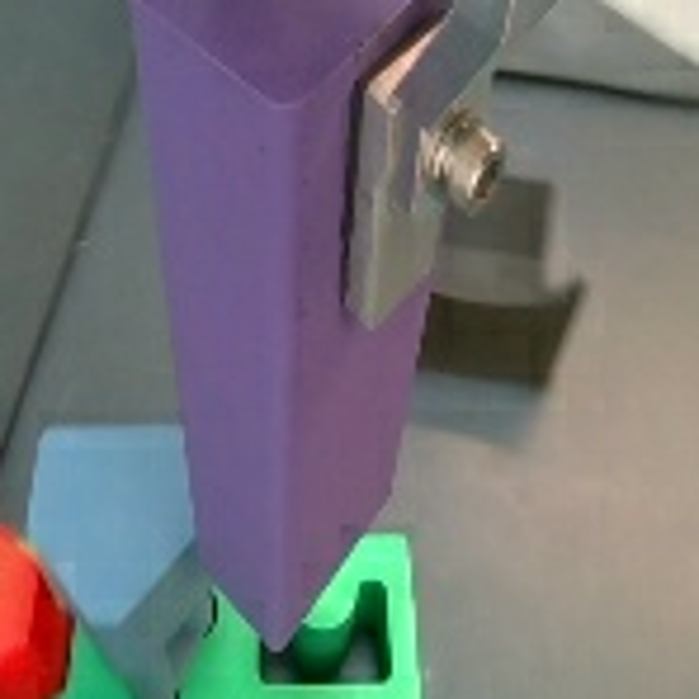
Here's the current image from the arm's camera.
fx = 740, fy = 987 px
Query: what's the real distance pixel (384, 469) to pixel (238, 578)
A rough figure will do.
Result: Just about 0.05 m.
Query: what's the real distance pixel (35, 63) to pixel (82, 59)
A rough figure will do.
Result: Just about 0.05 m.
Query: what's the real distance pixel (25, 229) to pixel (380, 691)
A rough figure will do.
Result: Just about 0.32 m.
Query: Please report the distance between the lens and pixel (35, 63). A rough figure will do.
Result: Pixel (35, 63) sits about 0.51 m away.
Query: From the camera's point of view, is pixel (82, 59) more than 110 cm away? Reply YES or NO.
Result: NO
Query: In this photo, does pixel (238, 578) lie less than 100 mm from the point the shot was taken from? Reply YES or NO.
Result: NO
